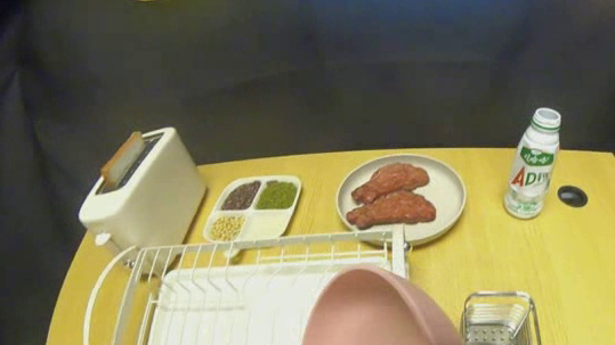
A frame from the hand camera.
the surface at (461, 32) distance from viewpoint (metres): 0.545
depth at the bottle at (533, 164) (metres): 0.416
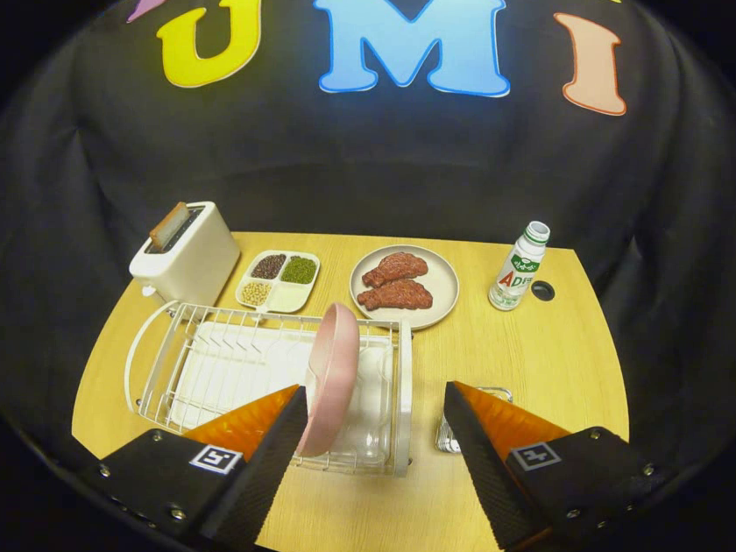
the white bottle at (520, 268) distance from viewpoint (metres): 0.393
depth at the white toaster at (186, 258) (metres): 0.425
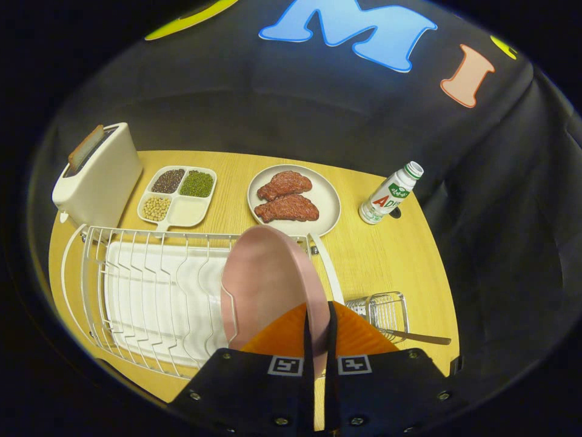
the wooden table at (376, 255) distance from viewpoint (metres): 0.395
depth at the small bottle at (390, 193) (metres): 0.357
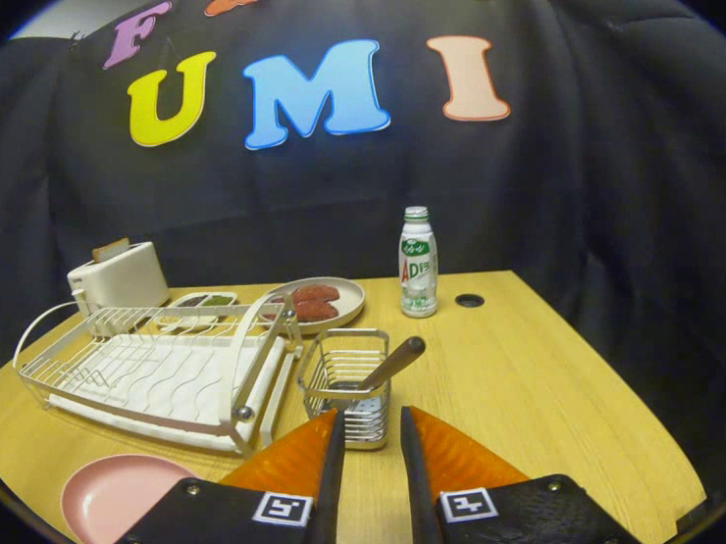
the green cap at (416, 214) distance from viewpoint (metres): 0.469
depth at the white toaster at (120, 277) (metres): 0.494
